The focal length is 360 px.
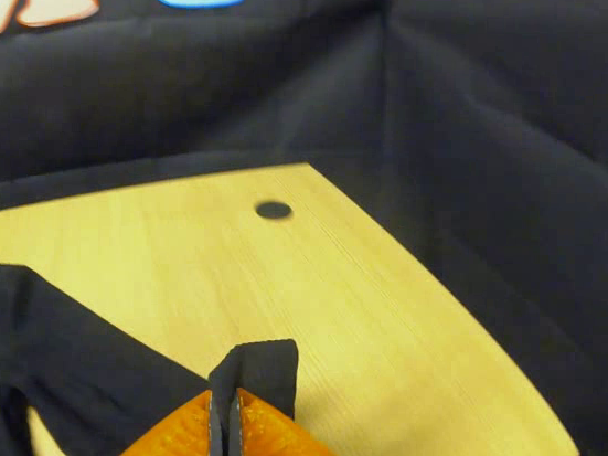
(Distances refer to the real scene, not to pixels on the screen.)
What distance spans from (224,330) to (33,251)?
277mm

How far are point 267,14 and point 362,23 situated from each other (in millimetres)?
234

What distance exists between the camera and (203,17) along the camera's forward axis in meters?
0.577

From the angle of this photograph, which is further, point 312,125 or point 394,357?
point 312,125

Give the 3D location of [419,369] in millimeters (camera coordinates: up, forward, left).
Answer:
(-137, 297, -112)

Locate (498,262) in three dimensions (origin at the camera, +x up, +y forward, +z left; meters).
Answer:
(-0.065, 0.710, -0.429)

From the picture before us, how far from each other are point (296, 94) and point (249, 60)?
138 millimetres

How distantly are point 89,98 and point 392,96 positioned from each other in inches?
26.48

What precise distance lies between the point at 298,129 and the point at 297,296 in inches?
22.46

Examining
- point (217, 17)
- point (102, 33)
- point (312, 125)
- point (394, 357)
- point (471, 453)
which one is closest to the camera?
point (471, 453)

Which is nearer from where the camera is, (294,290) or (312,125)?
(294,290)

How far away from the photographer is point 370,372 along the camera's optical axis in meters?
0.288

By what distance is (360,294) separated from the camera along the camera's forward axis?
14.70 inches

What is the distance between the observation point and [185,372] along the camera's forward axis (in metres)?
0.253

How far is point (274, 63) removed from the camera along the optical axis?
70.1 centimetres

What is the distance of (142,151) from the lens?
68.6cm

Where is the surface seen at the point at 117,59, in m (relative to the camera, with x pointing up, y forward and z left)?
(0.376, 0.551, 0.317)

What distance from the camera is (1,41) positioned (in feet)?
1.338

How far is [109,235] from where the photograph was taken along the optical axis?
404mm

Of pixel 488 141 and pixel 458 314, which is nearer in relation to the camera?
pixel 458 314

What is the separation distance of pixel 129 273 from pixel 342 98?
682mm

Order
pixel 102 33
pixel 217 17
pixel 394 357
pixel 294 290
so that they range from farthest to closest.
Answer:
1. pixel 217 17
2. pixel 102 33
3. pixel 294 290
4. pixel 394 357

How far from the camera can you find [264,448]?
91 millimetres
